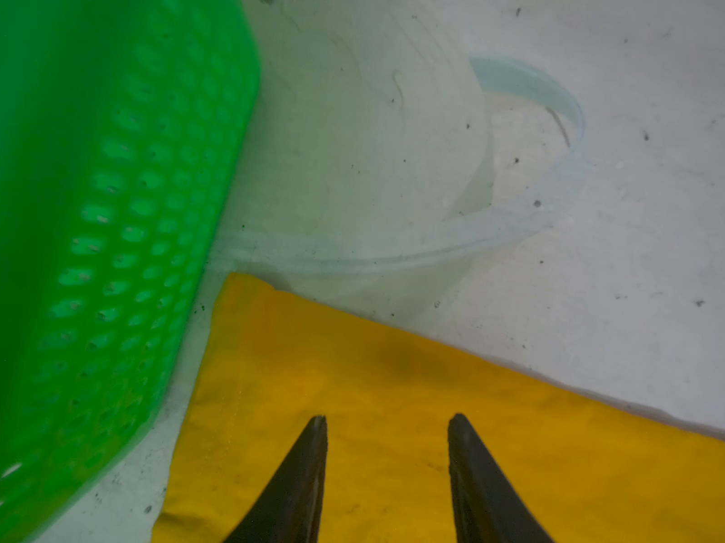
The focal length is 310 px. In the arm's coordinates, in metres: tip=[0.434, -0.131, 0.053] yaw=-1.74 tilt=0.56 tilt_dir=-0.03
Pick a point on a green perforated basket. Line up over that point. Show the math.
Green perforated basket: at (82, 235)
Spot straight below the gripper: (394, 398)
Error right in the image ~ -0.069 m
Error up in the image ~ 0.055 m
Image right, in the arm's axes = (cos(yaw), sin(yaw)) = (cos(-1.74), sin(-1.74)) = (-0.168, -0.986)
Image up, in the arm's axes = (-sin(yaw), cos(yaw)) = (0.986, -0.168)
Move = error right * image right + error up * image up = -0.069 * (-0.168, -0.986) + 0.055 * (0.986, -0.168) = (0.066, 0.059) m
Goal = tip + move = (0.434, -0.131) + (0.066, 0.059) = (0.500, -0.072) m
Distance to move = sqrt(0.066**2 + 0.059**2) = 0.089 m
Lined up already (within 0.02 m)? 0.089 >= 0.02, so no
